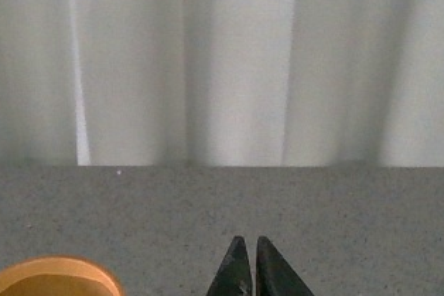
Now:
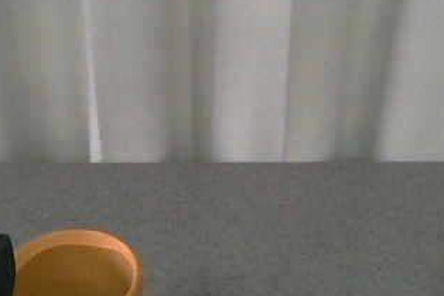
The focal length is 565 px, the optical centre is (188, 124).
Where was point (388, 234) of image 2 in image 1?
[394, 248]
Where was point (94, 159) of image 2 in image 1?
[81, 161]
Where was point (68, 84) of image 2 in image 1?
[54, 82]
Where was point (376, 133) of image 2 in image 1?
[381, 137]
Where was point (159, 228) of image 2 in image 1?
[149, 240]
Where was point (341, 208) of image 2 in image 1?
[344, 219]
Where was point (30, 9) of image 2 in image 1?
[12, 1]
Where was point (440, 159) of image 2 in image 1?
out of view
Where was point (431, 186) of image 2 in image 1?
[439, 194]
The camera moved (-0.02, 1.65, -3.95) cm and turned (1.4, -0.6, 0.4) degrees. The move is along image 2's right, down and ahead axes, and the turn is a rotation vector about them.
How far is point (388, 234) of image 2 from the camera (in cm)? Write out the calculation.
In image 1: (394, 248)
Lens distortion: small
With the camera's turn undone = (394, 248) rotated by (-1.4, 0.6, -0.4) degrees = (403, 262)
Parallax in y = 262 - 234 = 28 px
Pixels from centre = 262 - 124 = 138 px
Depth = (focal length * move down - pixels from centre * move ahead) / parallax = (565 * 1.65 - 138 * (-3.95)) / 28 = (932.25 - (-545.1)) / 28 = 1477.35 / 28 = 52.8 cm
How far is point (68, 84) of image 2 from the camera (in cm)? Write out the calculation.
In image 1: (54, 82)
Lens distortion: small
With the camera's turn undone = (54, 82) rotated by (-1.4, 0.6, -0.4) degrees = (60, 97)
Parallax in y = 97 - 84 = 13 px
Pixels from centre = 97 - 124 = -27 px
Depth = (focal length * move down - pixels from centre * move ahead) / parallax = (565 * 1.65 - (-27) * (-3.95)) / 13 = (932.25 - 106.65) / 13 = 825.6 / 13 = 63.5 cm
